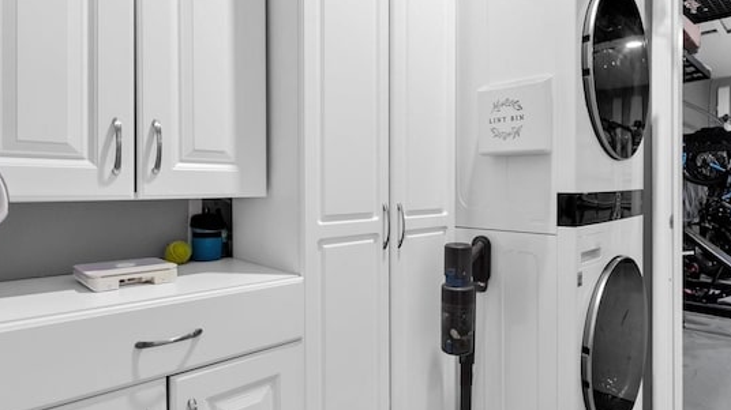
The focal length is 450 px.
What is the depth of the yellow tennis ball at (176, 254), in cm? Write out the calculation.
Opposite edges: (163, 252), (191, 252)
Physical size ≈ 8.6 cm
Size in the image = 191 - 163 = 28 px
Distance from the camera = focal length * physical size / size in the image = 450 * 8.6 / 28 = 138.2 cm
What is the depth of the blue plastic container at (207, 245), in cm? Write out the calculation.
Opposite edges: (191, 245), (223, 245)
Physical size ≈ 10.4 cm
Size in the image = 223 - 191 = 32 px
Distance from the camera = focal length * physical size / size in the image = 450 * 10.4 / 32 = 146.2 cm
